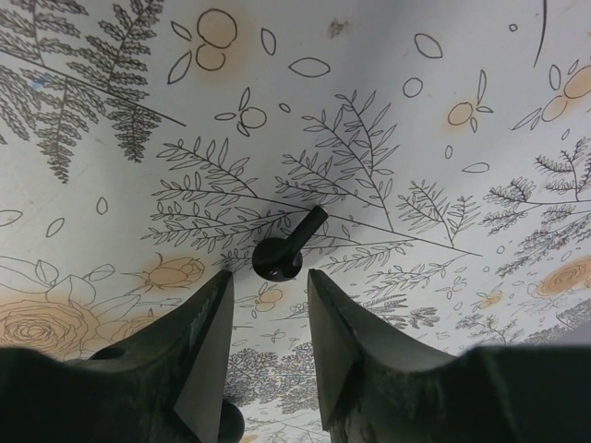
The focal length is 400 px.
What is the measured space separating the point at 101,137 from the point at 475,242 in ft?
0.522

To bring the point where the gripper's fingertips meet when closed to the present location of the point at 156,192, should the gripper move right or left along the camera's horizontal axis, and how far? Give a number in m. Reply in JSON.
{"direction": "left", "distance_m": 0.029}

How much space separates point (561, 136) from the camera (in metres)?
0.148

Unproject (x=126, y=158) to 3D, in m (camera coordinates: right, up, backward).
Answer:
(-0.044, 0.016, -0.100)

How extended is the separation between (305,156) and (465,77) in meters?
0.050

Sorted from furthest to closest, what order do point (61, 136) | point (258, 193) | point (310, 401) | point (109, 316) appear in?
point (310, 401)
point (109, 316)
point (258, 193)
point (61, 136)

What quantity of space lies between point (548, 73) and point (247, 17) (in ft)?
0.308

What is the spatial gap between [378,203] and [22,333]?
136 mm

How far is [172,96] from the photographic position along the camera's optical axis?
0.092 meters

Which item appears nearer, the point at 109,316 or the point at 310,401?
the point at 109,316

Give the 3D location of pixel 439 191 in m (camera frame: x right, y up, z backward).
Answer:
(0.052, 0.011, -0.149)

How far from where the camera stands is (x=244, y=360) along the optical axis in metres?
0.203

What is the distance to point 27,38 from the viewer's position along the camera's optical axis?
7.5cm

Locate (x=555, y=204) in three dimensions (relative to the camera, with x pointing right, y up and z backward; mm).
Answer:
(114, 7, -181)

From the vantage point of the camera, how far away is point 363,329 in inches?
3.45

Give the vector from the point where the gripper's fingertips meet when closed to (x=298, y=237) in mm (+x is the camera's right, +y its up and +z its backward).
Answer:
(11, 15, 14)

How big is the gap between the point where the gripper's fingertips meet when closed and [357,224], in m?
0.038

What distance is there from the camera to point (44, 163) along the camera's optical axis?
3.71 inches

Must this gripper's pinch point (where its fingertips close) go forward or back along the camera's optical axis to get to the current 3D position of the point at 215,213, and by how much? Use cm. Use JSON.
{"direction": "back", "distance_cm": 2.5}

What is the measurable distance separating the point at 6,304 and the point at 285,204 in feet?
0.319

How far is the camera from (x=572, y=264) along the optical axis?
0.236 metres

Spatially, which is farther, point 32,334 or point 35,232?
point 32,334

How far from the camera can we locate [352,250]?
16.0 cm

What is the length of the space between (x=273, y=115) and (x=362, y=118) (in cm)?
2.6

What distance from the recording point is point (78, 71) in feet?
0.269

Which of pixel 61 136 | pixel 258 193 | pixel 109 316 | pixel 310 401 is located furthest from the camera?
pixel 310 401
